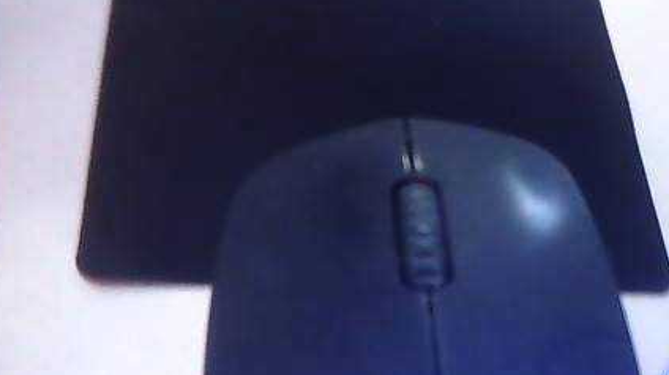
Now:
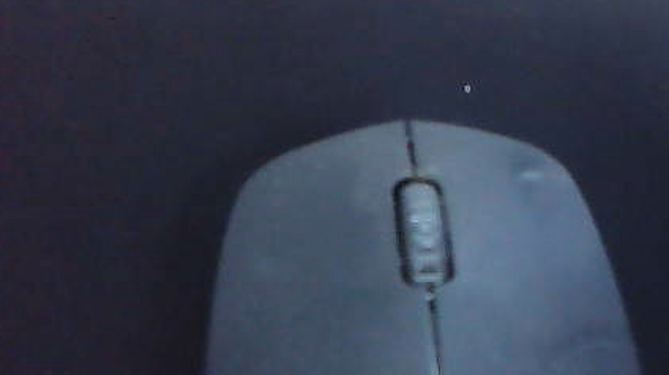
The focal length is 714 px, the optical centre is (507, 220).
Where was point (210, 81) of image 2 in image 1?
[317, 13]
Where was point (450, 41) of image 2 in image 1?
[427, 11]
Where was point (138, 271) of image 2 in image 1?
[286, 77]
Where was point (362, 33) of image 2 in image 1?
[385, 3]
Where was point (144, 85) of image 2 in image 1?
[290, 12]
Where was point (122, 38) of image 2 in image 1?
out of view
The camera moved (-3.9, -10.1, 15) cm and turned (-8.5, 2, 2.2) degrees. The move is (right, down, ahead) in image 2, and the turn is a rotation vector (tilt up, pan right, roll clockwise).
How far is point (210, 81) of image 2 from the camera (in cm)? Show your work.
Same point in image 1: (317, 13)
Lens distortion: small
With the camera's turn undone = (317, 13) rotated by (8.5, -2, -2.2) degrees = (268, -102)
Parallax in y = -102 − 81 = -183 px
Pixels from centre = -102 − 220 = -322 px
Depth = (focal length × move down − pixels from centre × move ahead) ÷ parallax = (714 × (-10.1) − (-322) × 15) ÷ (-183) = (-7211.4 − (-4830)) ÷ (-183) = -2381.4 ÷ (-183) = 13.0 cm
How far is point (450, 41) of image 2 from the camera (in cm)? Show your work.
Same point in image 1: (427, 11)
Lens distortion: small
With the camera's turn undone = (427, 11) rotated by (8.5, -2, -2.2) degrees = (386, -107)
Parallax in y = -107 − 41 = -148 px
Pixels from centre = -107 − 220 = -327 px
Depth = (focal length × move down − pixels from centre × move ahead) ÷ parallax = (714 × (-10.1) − (-327) × 15) ÷ (-148) = (-7211.4 − (-4905)) ÷ (-148) = -2306.4 ÷ (-148) = 15.6 cm
